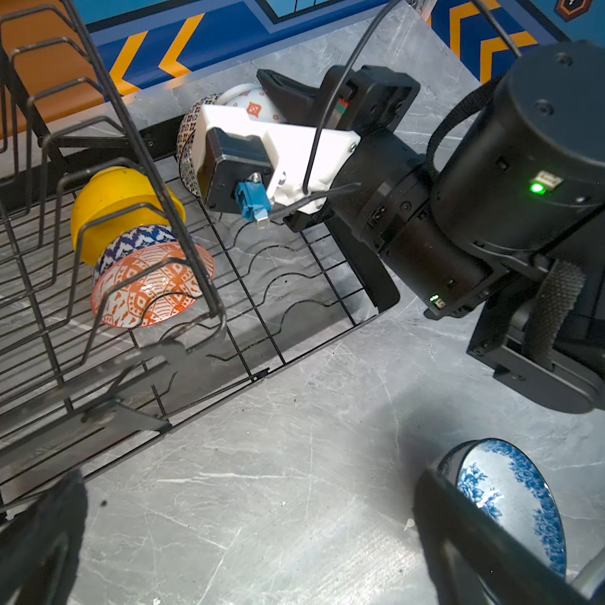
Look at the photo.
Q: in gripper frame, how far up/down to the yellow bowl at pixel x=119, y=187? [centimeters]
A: up: 3.4 cm
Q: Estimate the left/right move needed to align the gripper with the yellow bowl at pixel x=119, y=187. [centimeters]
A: left: 11.3 cm
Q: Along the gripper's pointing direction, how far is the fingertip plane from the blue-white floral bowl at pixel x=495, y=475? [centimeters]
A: 15.2 cm
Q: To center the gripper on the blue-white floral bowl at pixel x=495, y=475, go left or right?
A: right
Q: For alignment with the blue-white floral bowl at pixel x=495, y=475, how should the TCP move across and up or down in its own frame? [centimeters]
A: right: 23.3 cm; down: 19.9 cm
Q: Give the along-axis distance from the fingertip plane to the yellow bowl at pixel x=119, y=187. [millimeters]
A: 244 mm
